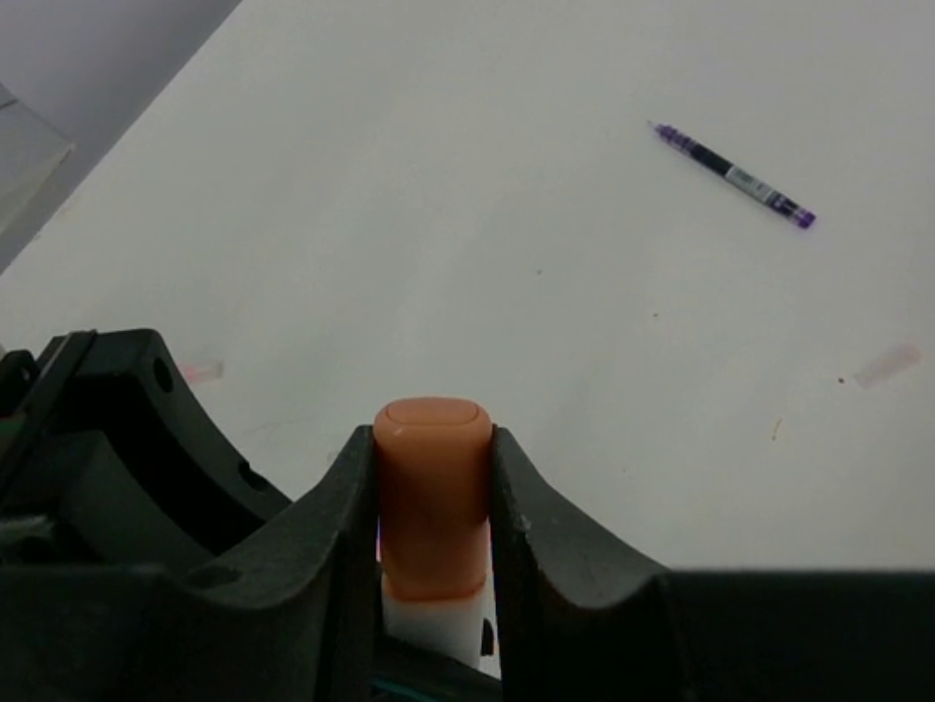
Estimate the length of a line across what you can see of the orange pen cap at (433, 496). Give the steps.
Physical size ~ 4.4 cm
Endpoints: (433, 398), (433, 599)
Size in pixels = 599 - 398 = 201 px
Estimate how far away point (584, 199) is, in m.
0.446
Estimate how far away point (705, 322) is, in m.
0.397
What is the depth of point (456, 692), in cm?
15.6
